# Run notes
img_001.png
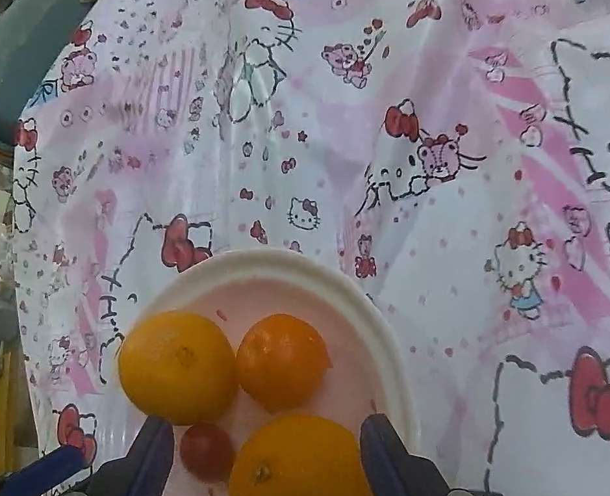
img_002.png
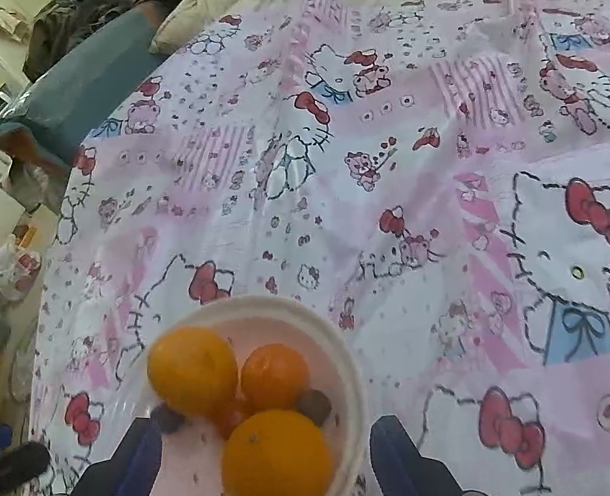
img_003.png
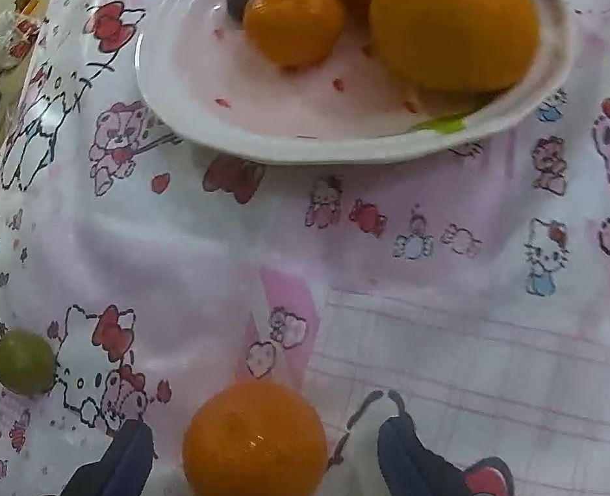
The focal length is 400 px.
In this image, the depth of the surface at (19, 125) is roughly 0.198 meters.
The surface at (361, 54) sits 0.165 meters from the camera.
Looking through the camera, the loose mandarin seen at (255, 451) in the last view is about 0.095 meters away.
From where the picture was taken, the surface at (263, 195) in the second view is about 0.363 meters away.
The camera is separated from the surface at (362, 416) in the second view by 0.197 meters.
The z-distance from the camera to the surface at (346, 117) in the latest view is 0.154 meters.
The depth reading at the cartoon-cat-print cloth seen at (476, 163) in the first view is 0.180 meters.
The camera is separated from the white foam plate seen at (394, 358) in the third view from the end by 0.150 meters.
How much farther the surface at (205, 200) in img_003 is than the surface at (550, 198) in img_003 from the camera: 0.043 meters.
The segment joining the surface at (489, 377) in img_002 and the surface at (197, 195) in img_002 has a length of 0.329 meters.
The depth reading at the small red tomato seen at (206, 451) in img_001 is 0.175 meters.
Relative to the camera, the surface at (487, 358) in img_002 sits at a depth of 0.199 meters.
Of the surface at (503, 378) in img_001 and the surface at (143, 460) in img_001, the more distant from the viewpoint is the surface at (503, 378) in img_001.
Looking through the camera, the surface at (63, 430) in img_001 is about 0.232 meters away.
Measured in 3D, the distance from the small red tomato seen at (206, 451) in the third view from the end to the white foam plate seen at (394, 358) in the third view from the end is 0.104 meters.
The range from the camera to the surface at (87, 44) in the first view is 0.378 meters.
